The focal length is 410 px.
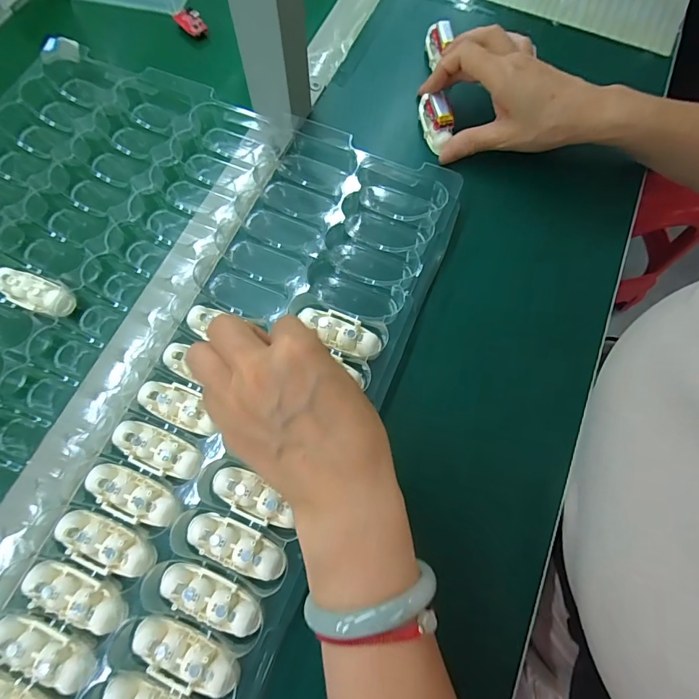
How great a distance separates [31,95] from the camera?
1.189ft

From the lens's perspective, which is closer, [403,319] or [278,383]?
[278,383]

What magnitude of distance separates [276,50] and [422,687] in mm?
389

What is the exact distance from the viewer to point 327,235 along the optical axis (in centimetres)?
33.2

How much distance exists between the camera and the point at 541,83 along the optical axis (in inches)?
12.02

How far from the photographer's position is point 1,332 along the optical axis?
32.5 centimetres

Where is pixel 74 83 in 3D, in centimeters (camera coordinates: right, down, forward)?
(-25.7, -24.8, 38.2)

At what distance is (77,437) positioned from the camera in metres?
0.281

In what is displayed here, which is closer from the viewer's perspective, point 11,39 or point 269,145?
point 269,145

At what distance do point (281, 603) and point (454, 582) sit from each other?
0.108 meters

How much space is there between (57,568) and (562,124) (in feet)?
1.496

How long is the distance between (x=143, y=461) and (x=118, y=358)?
82 millimetres

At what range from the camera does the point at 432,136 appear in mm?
356

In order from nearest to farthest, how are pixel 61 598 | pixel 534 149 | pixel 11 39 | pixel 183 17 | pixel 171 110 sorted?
pixel 61 598
pixel 534 149
pixel 171 110
pixel 183 17
pixel 11 39

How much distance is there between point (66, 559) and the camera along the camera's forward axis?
0.249 m

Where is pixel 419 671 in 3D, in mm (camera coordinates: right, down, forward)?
(28, 129, 164)

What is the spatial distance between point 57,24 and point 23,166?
0.747 feet

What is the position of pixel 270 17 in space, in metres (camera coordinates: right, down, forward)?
(-0.055, -0.229, 0.282)

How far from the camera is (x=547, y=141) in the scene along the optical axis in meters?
0.322

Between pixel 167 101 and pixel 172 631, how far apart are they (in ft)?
1.358

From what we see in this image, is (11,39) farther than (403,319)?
Yes

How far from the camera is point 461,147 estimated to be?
34.5 cm

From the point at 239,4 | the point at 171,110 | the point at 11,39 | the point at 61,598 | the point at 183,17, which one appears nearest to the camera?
the point at 61,598
